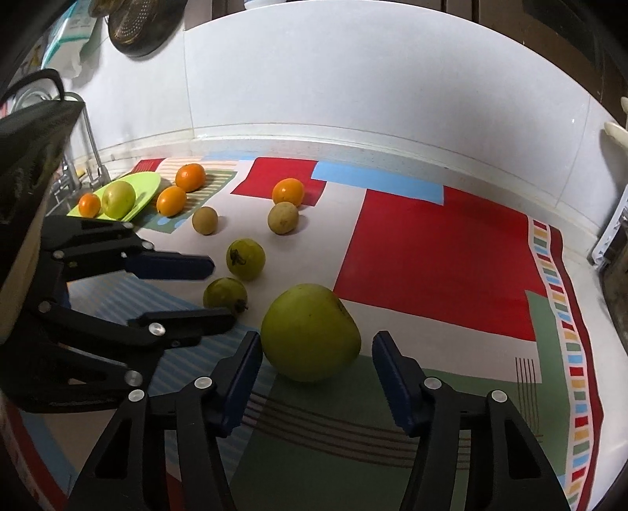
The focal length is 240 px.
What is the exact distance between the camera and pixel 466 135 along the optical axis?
0.725ft

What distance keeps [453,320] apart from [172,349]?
190 millimetres

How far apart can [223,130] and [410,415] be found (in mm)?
405

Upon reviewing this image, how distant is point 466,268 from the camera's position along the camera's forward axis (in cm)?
18.2

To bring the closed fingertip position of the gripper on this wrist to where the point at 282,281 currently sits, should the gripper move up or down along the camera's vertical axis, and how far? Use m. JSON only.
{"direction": "up", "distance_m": 0.028}

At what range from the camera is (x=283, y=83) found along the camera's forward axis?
242 mm

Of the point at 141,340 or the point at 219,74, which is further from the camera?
the point at 219,74

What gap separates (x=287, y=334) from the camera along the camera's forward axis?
10.0 cm

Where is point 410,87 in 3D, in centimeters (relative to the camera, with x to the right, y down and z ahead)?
(10.7, -21.1, 20.5)

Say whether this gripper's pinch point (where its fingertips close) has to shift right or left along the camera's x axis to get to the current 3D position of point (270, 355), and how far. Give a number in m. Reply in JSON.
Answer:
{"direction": "left", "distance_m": 0.023}

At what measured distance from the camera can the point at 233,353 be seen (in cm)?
13.2

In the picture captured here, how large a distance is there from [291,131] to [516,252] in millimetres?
317

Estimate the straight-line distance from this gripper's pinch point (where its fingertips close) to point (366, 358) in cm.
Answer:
3.1

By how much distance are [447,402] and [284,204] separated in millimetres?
185

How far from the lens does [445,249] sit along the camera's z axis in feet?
0.644

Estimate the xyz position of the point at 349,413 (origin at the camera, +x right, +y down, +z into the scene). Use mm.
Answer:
(17, 74, 109)

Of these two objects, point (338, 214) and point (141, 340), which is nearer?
point (141, 340)

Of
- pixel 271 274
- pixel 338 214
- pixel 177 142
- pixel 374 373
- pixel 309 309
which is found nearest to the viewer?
pixel 309 309

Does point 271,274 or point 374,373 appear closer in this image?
point 374,373

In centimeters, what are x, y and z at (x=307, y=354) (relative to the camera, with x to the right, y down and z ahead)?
(-0.4, 3.6, 9.8)

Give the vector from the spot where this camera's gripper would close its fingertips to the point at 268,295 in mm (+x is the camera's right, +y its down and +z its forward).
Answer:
(-35, -20, 35)

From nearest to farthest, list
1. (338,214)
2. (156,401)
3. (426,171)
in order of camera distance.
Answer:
(156,401) < (338,214) < (426,171)

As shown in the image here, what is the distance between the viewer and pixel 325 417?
10.8cm

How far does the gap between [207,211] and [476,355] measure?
0.245 meters

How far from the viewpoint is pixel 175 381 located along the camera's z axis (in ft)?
0.377

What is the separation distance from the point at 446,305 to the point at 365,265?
0.070 meters

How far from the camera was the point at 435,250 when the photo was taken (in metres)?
0.195
